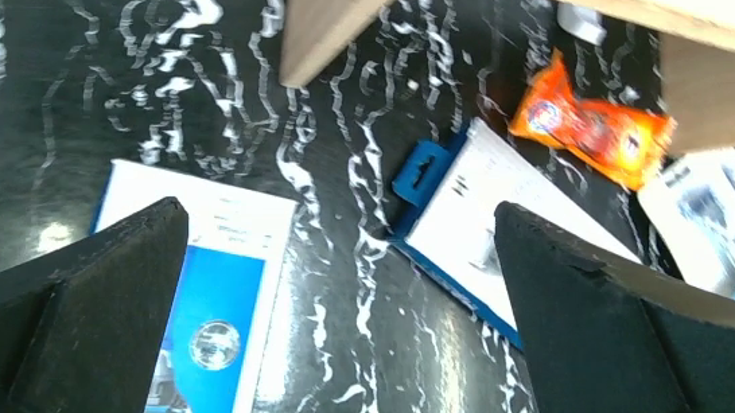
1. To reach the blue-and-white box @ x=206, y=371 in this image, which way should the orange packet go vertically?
Down.
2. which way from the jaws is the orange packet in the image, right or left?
Right.
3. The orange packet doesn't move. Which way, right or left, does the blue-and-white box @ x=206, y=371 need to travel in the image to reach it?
Right.
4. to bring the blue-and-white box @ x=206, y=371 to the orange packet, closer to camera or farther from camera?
Farther.
